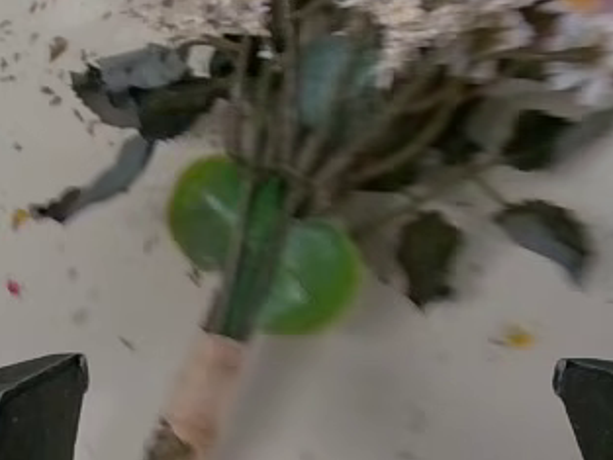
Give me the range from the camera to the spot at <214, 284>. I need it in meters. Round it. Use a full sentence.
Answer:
The spot at <214, 284> lies at roughly 0.19 meters from the camera.
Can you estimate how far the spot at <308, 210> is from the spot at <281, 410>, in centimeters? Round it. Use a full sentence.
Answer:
The Euclidean distance from the spot at <281, 410> to the spot at <308, 210> measures 5 centimeters.
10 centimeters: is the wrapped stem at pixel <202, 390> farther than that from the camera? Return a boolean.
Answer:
True
